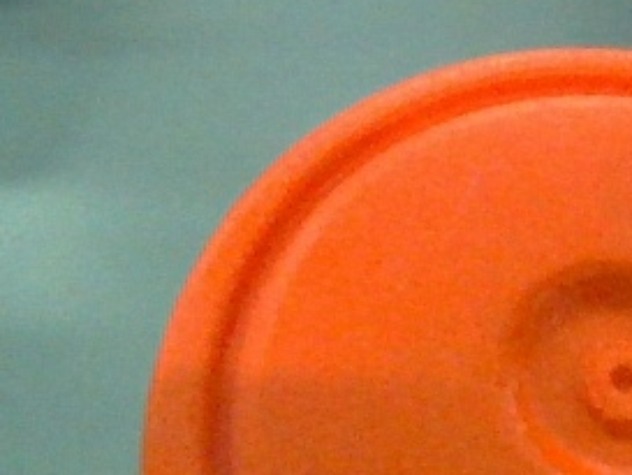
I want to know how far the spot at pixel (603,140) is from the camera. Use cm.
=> approximately 7.7 cm
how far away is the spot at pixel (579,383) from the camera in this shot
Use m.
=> approximately 0.073 m
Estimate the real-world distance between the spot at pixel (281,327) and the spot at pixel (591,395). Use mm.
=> approximately 26 mm
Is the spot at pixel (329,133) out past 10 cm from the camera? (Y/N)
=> N
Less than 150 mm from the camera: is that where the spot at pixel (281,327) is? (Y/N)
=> Y
